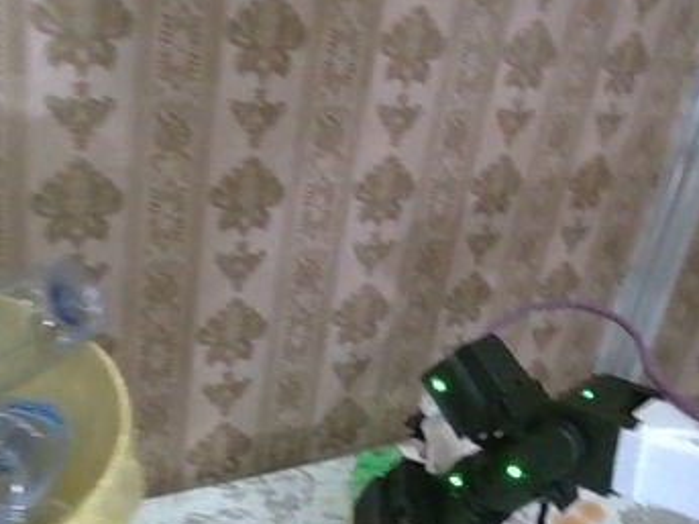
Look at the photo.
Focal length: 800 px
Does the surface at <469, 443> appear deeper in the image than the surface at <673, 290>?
no
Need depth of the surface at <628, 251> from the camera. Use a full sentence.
The camera is separated from the surface at <628, 251> by 0.996 m.
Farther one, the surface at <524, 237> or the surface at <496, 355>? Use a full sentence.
Of the surface at <524, 237> and the surface at <496, 355>, the more remote from the camera is the surface at <524, 237>.
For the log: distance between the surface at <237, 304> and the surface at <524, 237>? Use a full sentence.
The distance of the surface at <237, 304> from the surface at <524, 237> is about 0.343 m.
